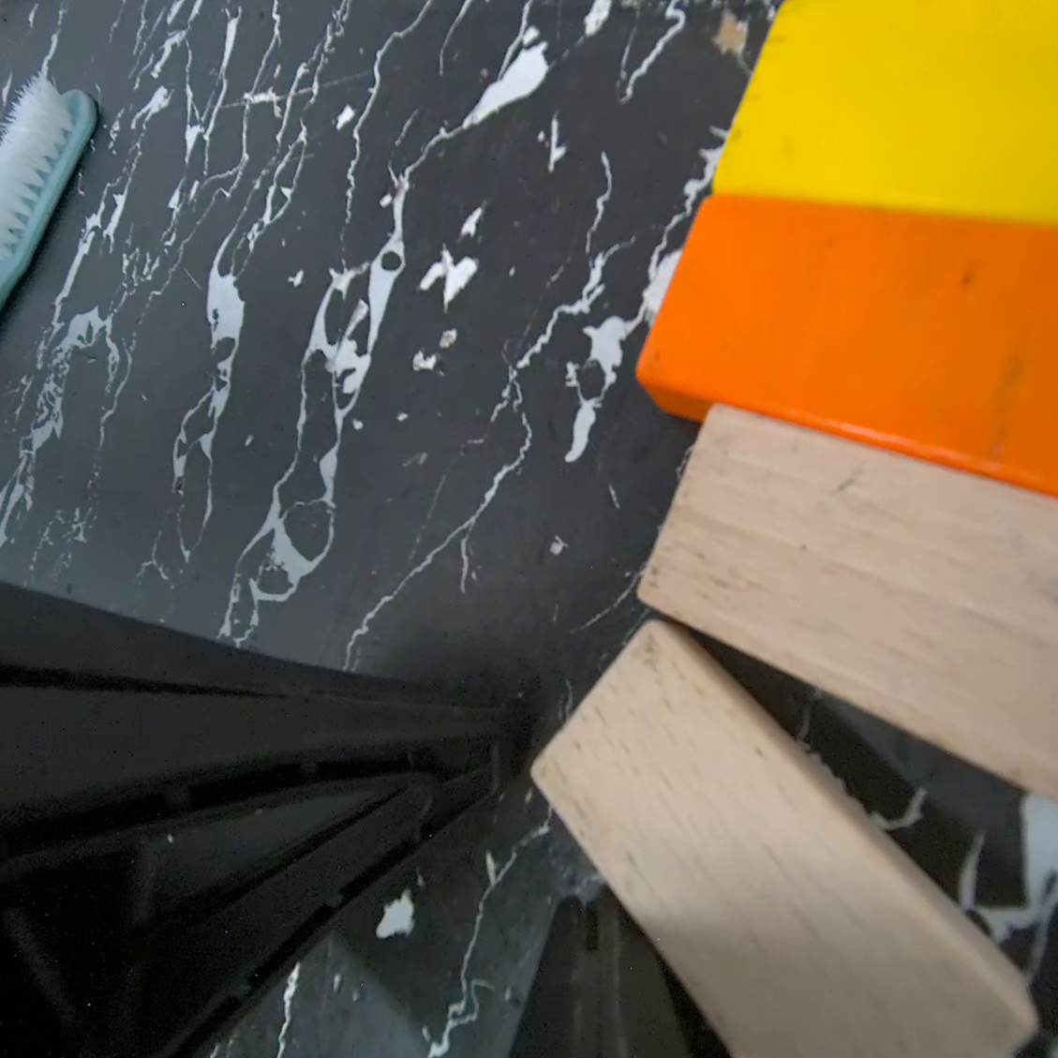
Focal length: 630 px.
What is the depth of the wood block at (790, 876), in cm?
7.7
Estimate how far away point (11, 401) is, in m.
0.229
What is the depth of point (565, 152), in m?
0.130
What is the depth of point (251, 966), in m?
0.087
